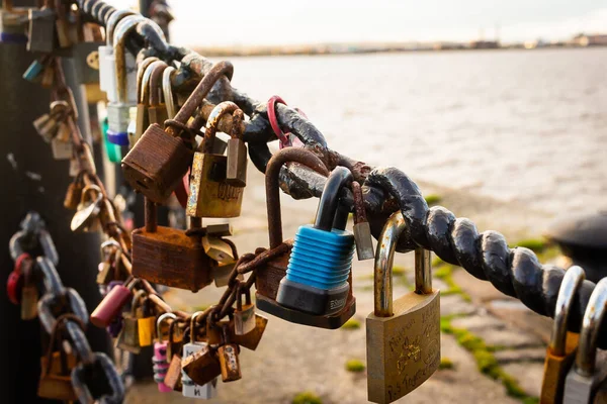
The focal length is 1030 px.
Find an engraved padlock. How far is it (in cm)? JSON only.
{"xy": [212, 175], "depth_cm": 60.9}
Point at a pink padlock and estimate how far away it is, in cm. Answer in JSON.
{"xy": [161, 355], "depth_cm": 75.0}
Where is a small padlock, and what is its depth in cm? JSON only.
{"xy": [321, 258], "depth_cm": 51.8}
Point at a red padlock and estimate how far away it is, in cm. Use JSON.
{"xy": [16, 280], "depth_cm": 90.6}
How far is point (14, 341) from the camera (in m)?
0.95
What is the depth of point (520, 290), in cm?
47.1
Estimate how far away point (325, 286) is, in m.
0.52
